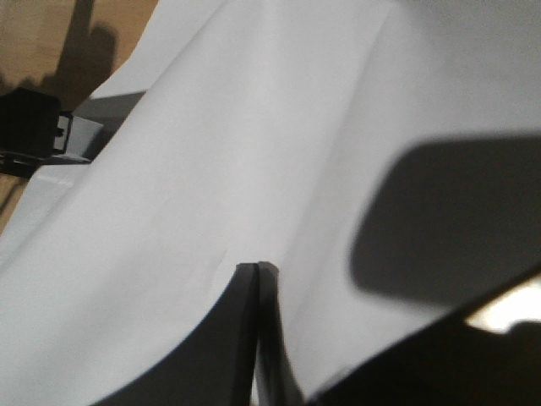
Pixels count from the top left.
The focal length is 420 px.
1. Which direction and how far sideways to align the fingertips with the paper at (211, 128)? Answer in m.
I'd say 0.023 metres to the left.
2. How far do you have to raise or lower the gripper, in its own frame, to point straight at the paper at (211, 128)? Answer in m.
The gripper should go 0.035 metres up.
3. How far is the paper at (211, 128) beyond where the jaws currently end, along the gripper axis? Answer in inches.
Around 2.5 inches forward.
